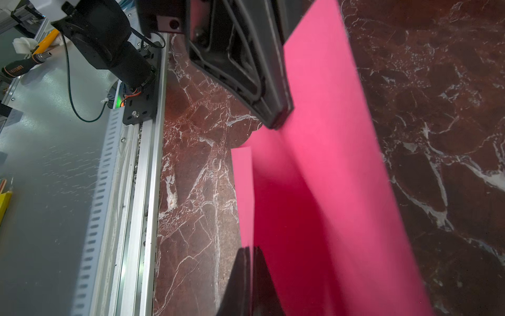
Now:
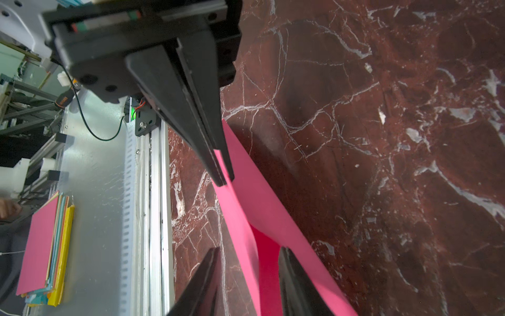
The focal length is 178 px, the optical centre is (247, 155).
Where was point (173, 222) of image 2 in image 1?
[161, 215]
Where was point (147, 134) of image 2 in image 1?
[136, 124]
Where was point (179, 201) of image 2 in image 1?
[171, 194]
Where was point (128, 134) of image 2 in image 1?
[111, 121]
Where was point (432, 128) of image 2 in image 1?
[392, 154]
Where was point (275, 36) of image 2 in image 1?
hidden
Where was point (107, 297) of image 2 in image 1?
[52, 303]
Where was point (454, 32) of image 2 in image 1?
[405, 95]
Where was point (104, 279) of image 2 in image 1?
[50, 280]
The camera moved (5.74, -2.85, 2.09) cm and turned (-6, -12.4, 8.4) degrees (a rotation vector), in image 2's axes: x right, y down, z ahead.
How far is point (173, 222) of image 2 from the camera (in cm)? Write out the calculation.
In image 1: (161, 215)
Lens distortion: small
Corrected for the turn = (161, 215) rotated by (6, 12.4, -8.4) degrees = (214, 200)
Parallax in x = 214 - 173 = 41 px
Pixels from centre = 214 - 247 = -33 px
Depth = (focal length × move right - pixels from centre × move ahead) / parallax = (178 × 5.74 - (-33) × 2.09) / 41 = (1021.72 - (-68.97)) / 41 = 1090.69 / 41 = 26.6 cm
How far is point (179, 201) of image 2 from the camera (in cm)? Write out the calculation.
In image 1: (171, 194)
Lens distortion: small
Corrected for the turn = (171, 194) rotated by (6, 12.4, -8.4) degrees = (219, 180)
Parallax in x = 219 - 179 = 40 px
Pixels from centre = 219 - 247 = -28 px
Depth = (focal length × move right - pixels from centre × move ahead) / parallax = (178 × 5.74 - (-28) × 2.09) / 40 = (1021.72 - (-58.52)) / 40 = 1080.24 / 40 = 27.0 cm
